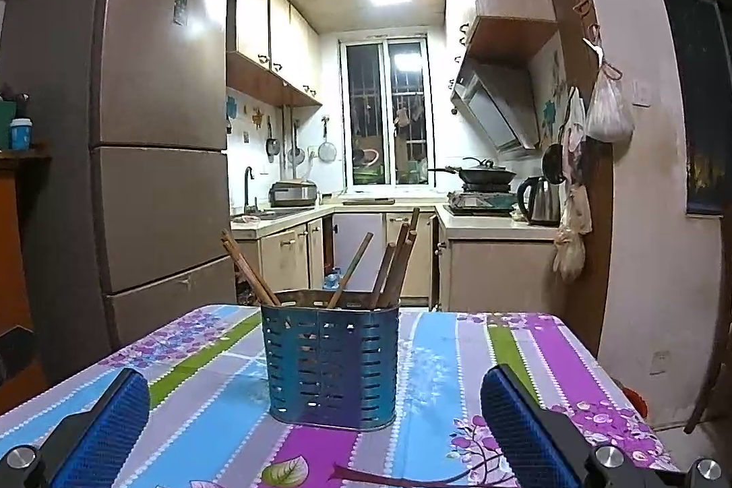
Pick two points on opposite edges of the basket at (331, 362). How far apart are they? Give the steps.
True size ≈ 14.0 cm
Edge pixels: (266, 358), (396, 362)
Apparent size = √((396 − 266)² + (362 − 358)²) = 130 px
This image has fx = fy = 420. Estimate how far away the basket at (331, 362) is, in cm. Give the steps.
Distance from the camera = focal length × true size ÷ apparent size = 420 × 14.0 ÷ 130 = 45.2 cm
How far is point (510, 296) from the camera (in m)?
1.545
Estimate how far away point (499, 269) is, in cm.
153.7
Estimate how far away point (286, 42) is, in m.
2.558
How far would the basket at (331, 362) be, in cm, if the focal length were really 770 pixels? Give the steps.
Distance from the camera = focal length × true size ÷ apparent size = 770 × 14.0 ÷ 130 = 82.9 cm
